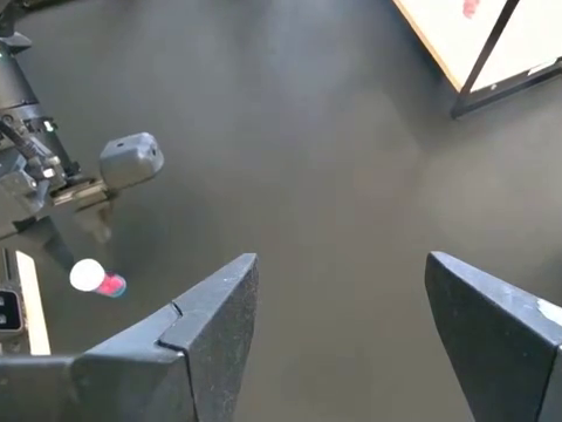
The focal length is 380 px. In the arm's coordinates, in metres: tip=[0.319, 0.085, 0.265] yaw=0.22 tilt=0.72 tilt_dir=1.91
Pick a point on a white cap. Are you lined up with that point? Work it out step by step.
White cap: pixel (87, 273)
Where the gripper would land if it went straight down: (355, 330)
Gap right in the image ≈ -0.232 m
Gap up in the image ≈ 0.042 m
Image right, in the arm's axes = (cos(yaw), sin(yaw)) = (cos(0.22), sin(0.22)) = (0.976, 0.218)
Image up, in the arm's axes = (-sin(yaw), cos(yaw)) = (-0.218, 0.976)
Move = gap right × image right + gap up × image up = -0.232 × (0.976, 0.218) + 0.042 × (-0.218, 0.976) = (-0.236, -0.010) m
Target = tip + move = (0.319, 0.085) + (-0.236, -0.010) = (0.083, 0.075) m
Length of the move = √((-0.236)² + (-0.010)²) = 0.236 m
Lined up (within 0.02 m)? 0.236 ≥ 0.02, so no
